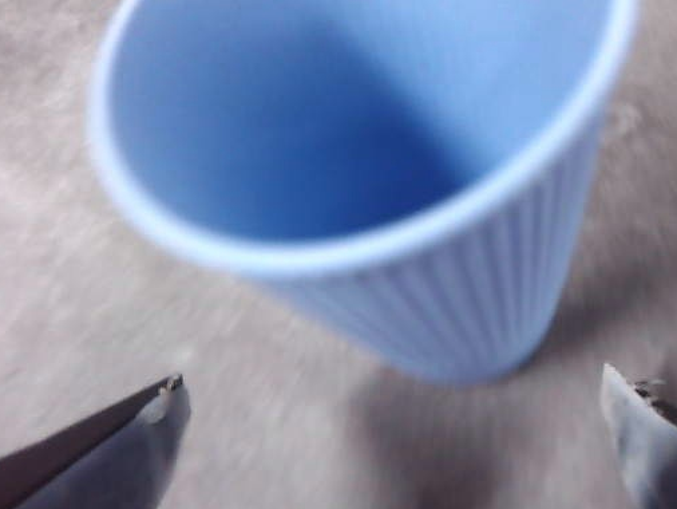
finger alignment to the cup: 0 in left, 2 in up
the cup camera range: 6 in
